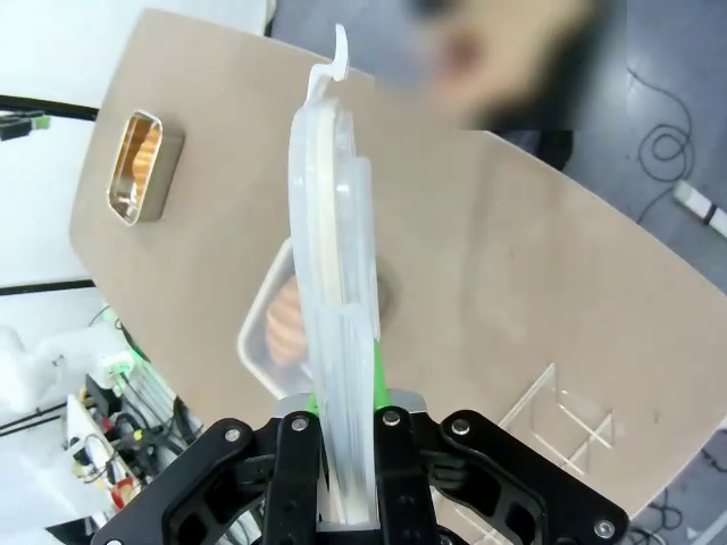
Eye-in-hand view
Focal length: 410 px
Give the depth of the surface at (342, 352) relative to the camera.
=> Around 4.1 inches.
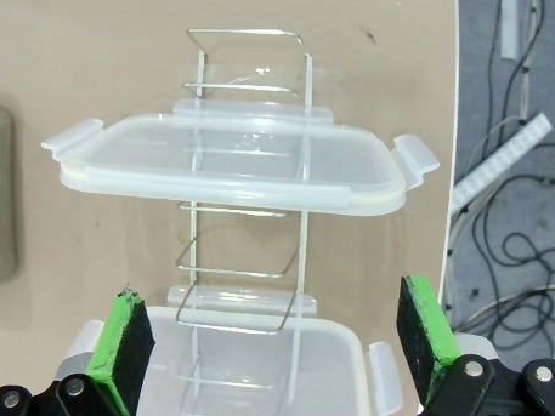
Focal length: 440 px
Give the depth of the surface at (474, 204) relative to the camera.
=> Around 52.8 inches.
